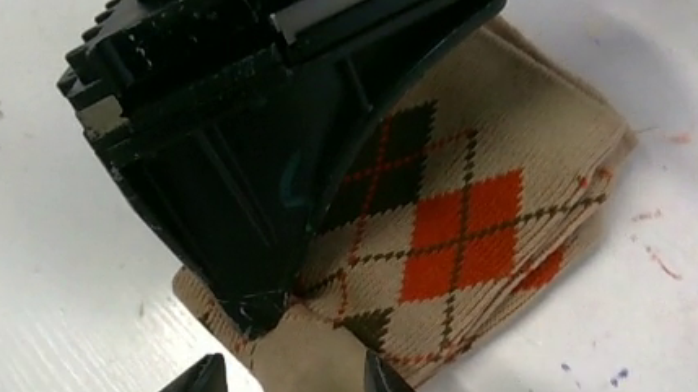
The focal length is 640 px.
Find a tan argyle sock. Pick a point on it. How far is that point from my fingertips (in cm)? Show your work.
Where the fingertips would meet: pixel (291, 372), depth ≈ 14.9 cm
Tan argyle sock: pixel (466, 205), depth ≈ 20.1 cm
Forward = object depth − fingertip depth = 20.1 − 14.9 = 5.2 cm
Right of the fingertips ≈ 5.3 cm
Down from the fingertips ≈ -4.6 cm
Distance = √(forward² + right² + down²) = √(5.2² + 5.3² + (-4.6)²) = 8.7 cm
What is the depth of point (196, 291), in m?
0.212
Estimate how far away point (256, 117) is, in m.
0.155
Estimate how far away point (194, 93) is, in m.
0.139
